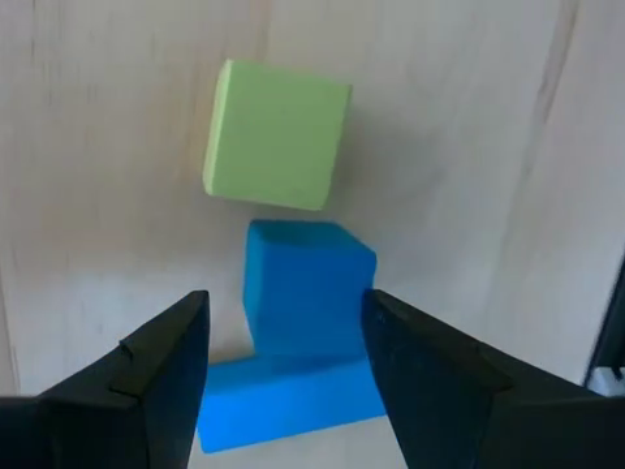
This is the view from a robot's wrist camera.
(1) Guess how far the blue block at (309, 266) is from the lens.
Options: 6 cm | 11 cm | 4 cm | 2 cm
Solution: 11 cm
(2) In the image from the wrist camera, what shift lines the gripper up on the blue block at (309, 266)? In cm, please. No need to be exact.
Solution: Right: 0 cm, then up: 1 cm
